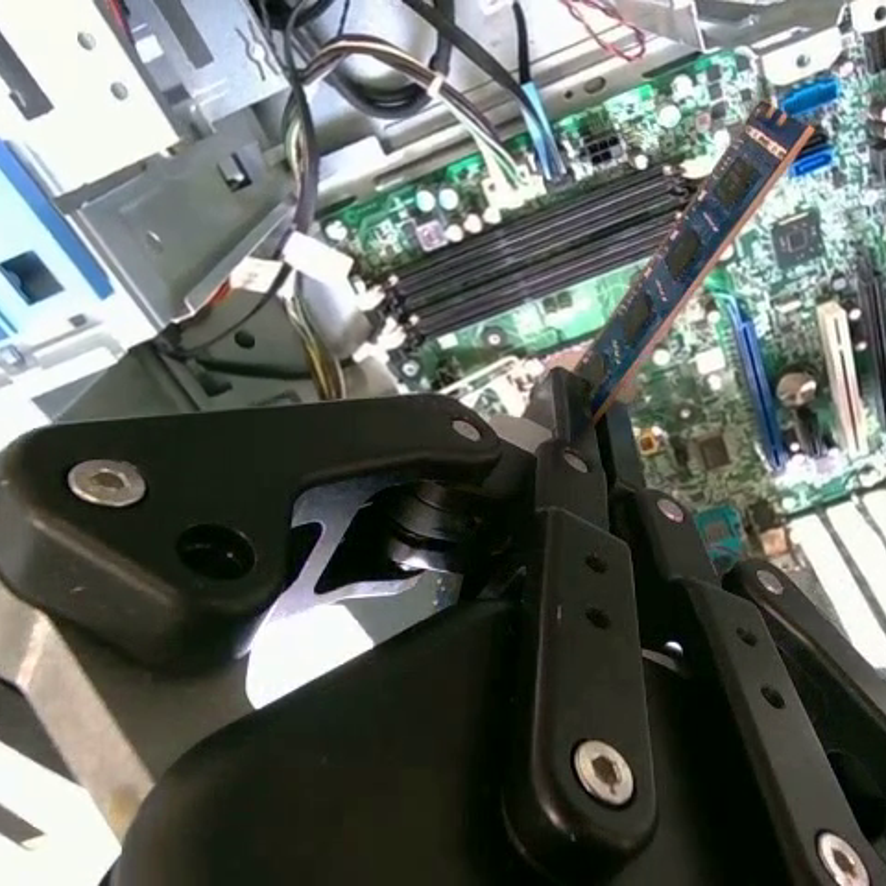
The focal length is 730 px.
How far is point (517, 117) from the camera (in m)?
0.303
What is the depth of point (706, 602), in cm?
9.4
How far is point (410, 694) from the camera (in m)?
0.069
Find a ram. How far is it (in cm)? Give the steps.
Position in the image: (698, 233)
Endpoints: (594, 385), (786, 117)
Apparent size = sqrt((786 - 594)^2 + (385 - 117)^2) = 330 px
Physical size: about 6.1 cm
Depth = focal length * physical size / apparent size = 730 * 6.1 / 330 = 13.5 cm
